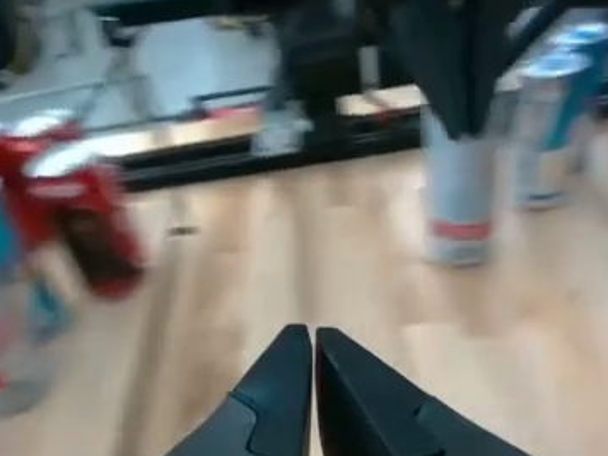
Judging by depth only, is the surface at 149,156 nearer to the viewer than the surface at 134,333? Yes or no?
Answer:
No
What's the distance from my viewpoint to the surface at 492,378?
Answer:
40.2 centimetres
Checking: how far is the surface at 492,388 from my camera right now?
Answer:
39.5 centimetres
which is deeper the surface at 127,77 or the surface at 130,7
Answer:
The surface at 127,77
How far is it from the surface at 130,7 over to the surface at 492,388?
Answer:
90.8 centimetres
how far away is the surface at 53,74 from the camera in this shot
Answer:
381.9 centimetres
